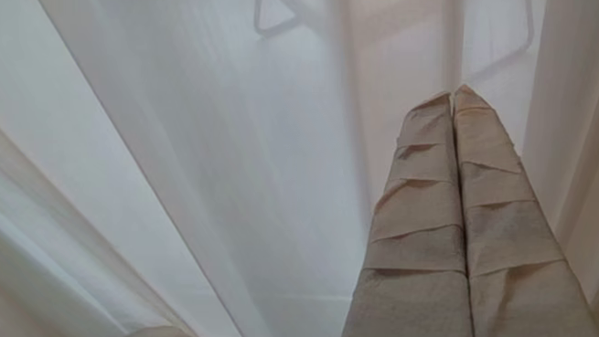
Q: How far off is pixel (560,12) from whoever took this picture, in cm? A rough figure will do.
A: ~40cm.
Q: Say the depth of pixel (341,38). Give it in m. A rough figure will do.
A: ~0.47m.
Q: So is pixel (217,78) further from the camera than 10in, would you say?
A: Yes.
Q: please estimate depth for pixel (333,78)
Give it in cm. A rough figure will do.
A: ~51cm.
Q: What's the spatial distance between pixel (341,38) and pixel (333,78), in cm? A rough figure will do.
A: ~4cm.
